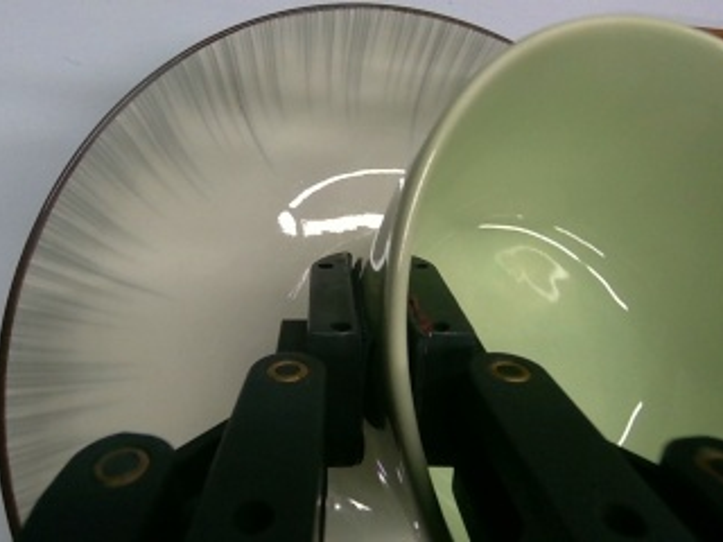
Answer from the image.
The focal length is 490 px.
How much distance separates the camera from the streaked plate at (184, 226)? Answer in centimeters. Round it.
12 cm.
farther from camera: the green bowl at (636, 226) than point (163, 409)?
Yes.
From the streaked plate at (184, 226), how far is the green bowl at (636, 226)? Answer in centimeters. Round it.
12 cm.
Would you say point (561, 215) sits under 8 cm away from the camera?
No.
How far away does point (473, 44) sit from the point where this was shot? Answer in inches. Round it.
6 in.
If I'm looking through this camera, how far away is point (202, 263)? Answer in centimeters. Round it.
12 cm.
